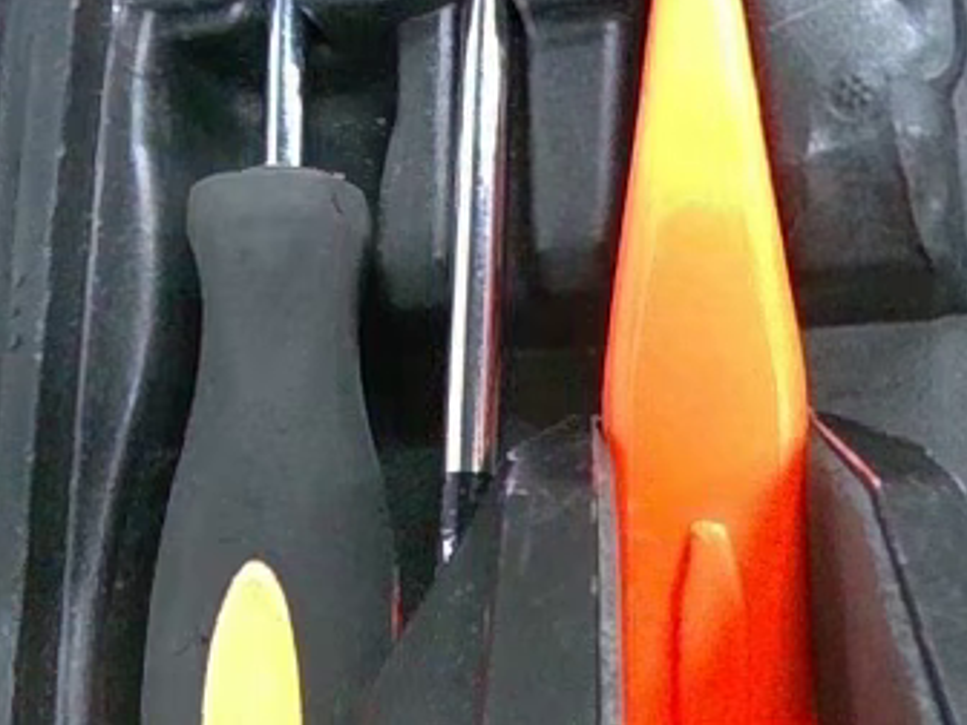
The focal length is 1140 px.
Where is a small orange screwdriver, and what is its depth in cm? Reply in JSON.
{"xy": [703, 369], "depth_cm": 8.7}
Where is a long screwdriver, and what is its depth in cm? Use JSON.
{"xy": [269, 643], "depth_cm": 8.9}
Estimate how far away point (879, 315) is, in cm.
10.0
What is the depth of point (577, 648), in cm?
6.7
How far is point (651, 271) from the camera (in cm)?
8.9
